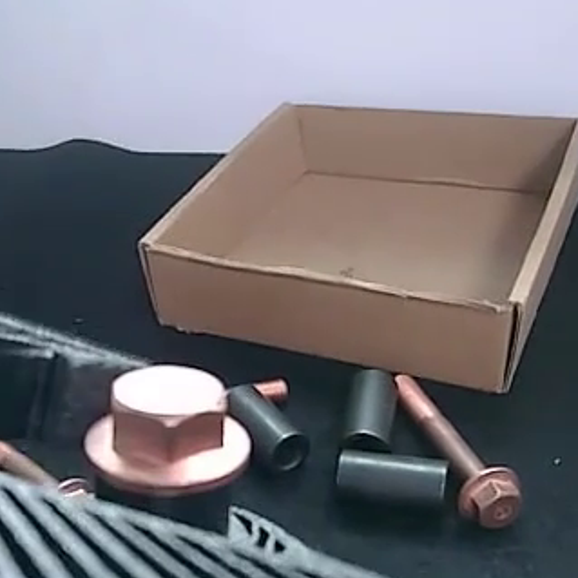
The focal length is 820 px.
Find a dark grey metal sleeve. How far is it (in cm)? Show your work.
Pixel: (372, 406)
Opposite edges: (347, 407), (394, 414)
Size in pixels = √((394 − 347)² + (414 − 407)²) = 48 px
Real size ≈ 1.7 cm
Depth = focal length × real size / size in pixels = 820 × 1.7 / 48 = 29.0 cm
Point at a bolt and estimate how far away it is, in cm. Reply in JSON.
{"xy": [488, 497], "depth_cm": 26.2}
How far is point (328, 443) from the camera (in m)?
0.311
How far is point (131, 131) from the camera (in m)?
0.531
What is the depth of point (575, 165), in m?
0.367
